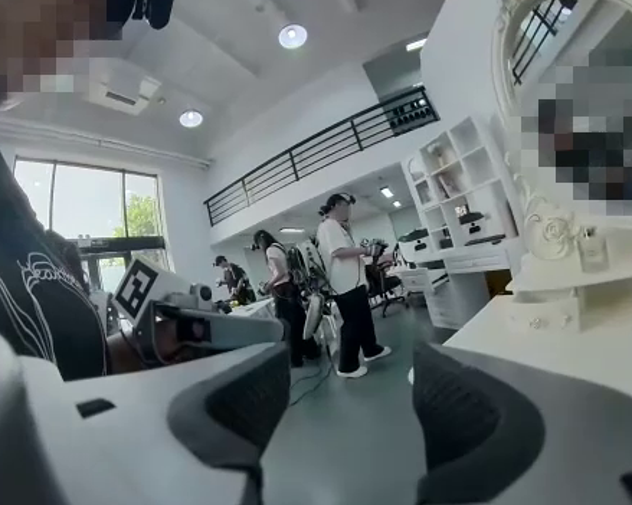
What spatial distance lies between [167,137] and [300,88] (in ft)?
12.289

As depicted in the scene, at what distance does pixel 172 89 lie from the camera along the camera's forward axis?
3808 mm

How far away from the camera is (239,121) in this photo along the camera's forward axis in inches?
194.20

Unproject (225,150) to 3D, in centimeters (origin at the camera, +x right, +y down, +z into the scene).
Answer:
(-247.7, -267.6, 534.3)

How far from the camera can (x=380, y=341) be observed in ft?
7.525

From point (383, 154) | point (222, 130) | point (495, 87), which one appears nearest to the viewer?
point (495, 87)

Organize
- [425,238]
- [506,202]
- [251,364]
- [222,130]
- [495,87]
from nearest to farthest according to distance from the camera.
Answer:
[251,364], [495,87], [506,202], [425,238], [222,130]

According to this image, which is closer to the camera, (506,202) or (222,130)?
(506,202)

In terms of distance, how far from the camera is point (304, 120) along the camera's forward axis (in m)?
4.251

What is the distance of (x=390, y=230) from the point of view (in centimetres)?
501.4

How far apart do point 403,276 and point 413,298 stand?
1380 millimetres

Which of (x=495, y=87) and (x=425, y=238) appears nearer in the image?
(x=495, y=87)

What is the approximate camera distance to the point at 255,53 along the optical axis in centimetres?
358.6

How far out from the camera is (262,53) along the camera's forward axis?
11.875ft

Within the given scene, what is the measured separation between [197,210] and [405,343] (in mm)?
5734

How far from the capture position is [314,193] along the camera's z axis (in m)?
4.267

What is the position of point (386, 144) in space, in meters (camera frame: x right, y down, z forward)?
(1.248, -1.973, 3.531)

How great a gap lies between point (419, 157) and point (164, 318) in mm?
2450

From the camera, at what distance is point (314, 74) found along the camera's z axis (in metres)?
4.025

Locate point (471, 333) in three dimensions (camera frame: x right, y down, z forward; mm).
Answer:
(394, 217, 460)

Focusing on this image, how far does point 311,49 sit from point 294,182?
3047mm

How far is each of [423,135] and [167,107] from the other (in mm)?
5787
